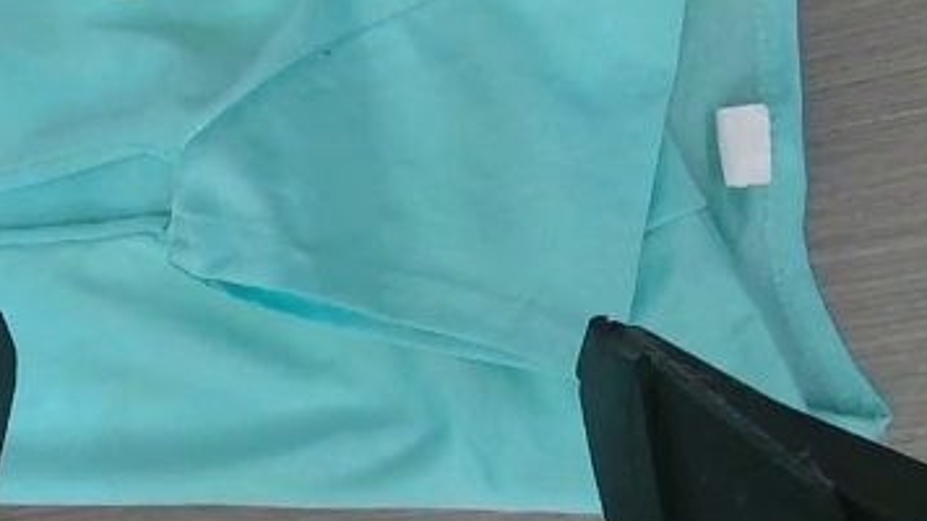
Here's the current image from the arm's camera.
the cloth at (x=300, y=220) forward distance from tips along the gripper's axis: 0.144 m
